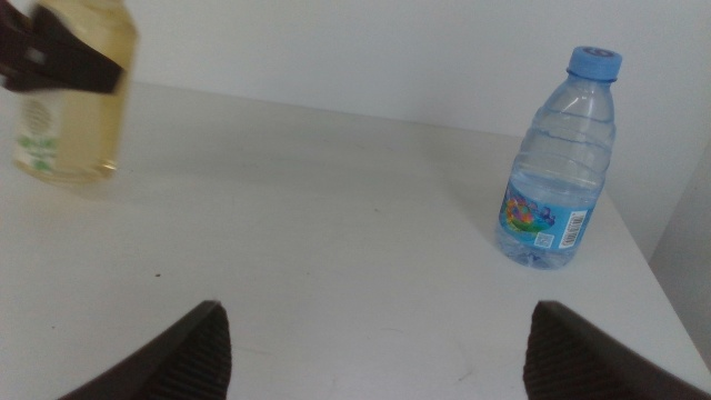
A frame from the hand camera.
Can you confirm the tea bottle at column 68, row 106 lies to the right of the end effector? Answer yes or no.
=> no
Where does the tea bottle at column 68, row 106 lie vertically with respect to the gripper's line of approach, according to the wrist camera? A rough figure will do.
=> up 12 millimeters
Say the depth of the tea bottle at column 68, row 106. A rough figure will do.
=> 341 millimeters
